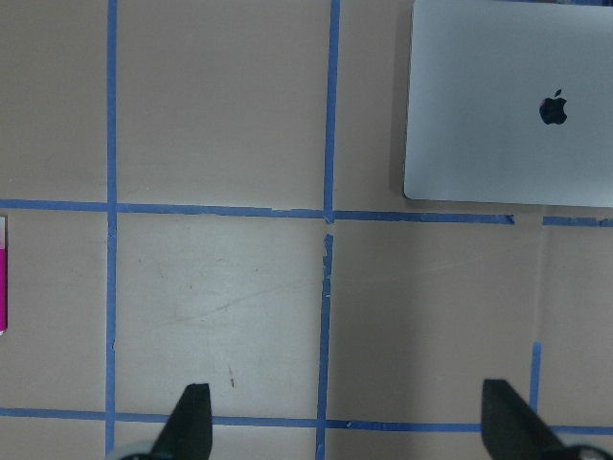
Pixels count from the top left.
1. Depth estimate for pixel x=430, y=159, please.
47.2cm.
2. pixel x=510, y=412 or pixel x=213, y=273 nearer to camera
Going with pixel x=510, y=412.
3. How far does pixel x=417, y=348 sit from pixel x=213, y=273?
Around 24.1cm.
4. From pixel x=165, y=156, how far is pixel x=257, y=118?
About 10.6cm, straight-line.
